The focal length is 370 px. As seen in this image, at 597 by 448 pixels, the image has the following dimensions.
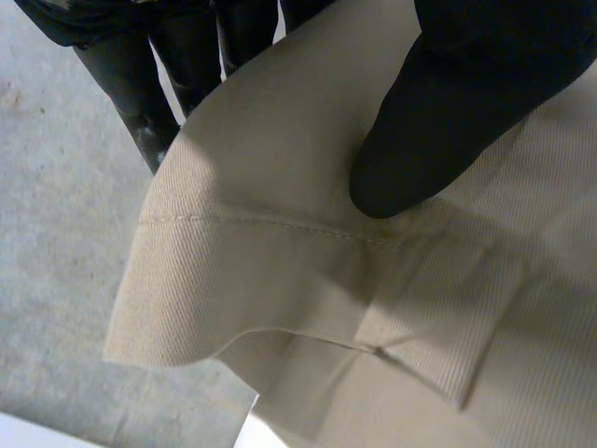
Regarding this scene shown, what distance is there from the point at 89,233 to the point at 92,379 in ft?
0.565

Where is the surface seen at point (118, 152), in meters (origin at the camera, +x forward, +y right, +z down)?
(0.437, -0.218, -0.089)

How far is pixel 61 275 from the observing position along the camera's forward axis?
0.423 metres

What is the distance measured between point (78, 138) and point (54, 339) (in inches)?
9.30

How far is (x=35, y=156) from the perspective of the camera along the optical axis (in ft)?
1.377

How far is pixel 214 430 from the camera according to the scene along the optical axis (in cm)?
45.6

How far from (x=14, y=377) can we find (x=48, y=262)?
5.28 inches

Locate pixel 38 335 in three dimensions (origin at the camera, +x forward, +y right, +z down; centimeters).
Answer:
(41.8, -30.1, 12.5)

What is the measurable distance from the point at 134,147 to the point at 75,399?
306 millimetres

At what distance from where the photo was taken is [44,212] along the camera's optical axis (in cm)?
42.1

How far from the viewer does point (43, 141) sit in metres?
0.421

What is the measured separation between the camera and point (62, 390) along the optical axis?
16.64 inches

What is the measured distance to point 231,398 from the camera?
46.0 cm

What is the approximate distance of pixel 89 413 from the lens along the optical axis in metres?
0.428

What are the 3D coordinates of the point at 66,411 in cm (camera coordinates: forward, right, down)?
(42.3, -27.1, 21.5)

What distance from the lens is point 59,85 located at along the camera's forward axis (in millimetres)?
425

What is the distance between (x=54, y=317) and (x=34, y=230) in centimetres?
10.4

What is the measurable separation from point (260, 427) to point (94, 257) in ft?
0.902
